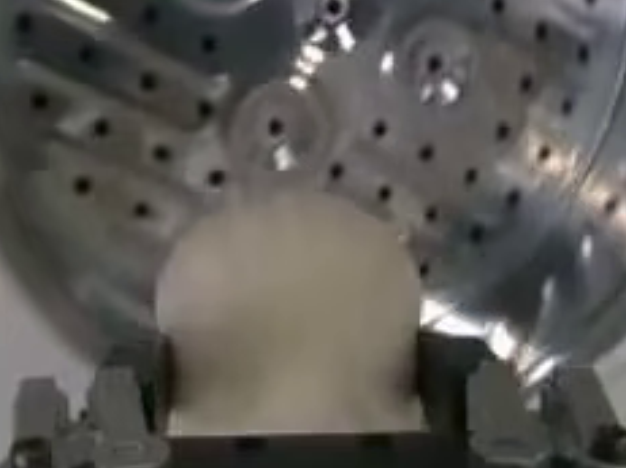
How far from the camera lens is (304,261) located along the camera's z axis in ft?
0.748

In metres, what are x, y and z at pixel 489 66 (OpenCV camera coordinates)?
(0.074, -0.071, 0.375)

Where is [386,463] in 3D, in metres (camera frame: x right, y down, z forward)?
(0.013, 0.040, 0.162)

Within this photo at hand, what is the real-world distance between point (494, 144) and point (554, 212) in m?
0.043

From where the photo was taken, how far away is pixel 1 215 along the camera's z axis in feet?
0.870

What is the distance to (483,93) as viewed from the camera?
0.378m

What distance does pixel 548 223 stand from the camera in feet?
1.310

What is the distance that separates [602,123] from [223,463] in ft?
0.959

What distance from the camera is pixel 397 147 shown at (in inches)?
14.45

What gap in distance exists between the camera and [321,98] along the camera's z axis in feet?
1.148

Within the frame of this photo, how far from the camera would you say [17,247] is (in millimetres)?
270

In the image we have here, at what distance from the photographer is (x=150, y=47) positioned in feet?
1.054

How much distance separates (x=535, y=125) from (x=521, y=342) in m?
0.096

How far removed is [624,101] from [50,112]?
0.245m

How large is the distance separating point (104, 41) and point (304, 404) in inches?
6.39

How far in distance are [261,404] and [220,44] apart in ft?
0.524

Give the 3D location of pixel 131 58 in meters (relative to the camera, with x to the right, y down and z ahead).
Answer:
(-0.066, -0.064, 0.320)

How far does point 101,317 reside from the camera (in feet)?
0.918
